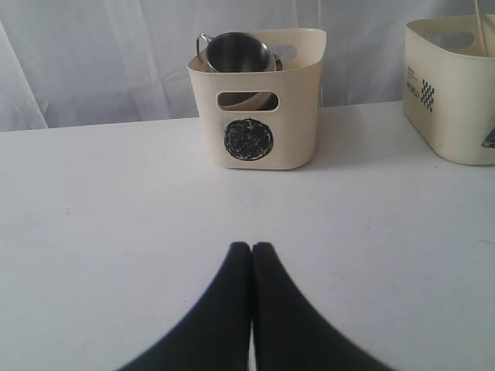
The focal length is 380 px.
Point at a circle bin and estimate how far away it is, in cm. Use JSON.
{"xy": [275, 139], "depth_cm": 49.2}
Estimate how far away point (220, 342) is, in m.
0.067
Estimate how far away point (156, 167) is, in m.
0.571
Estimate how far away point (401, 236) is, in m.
0.392
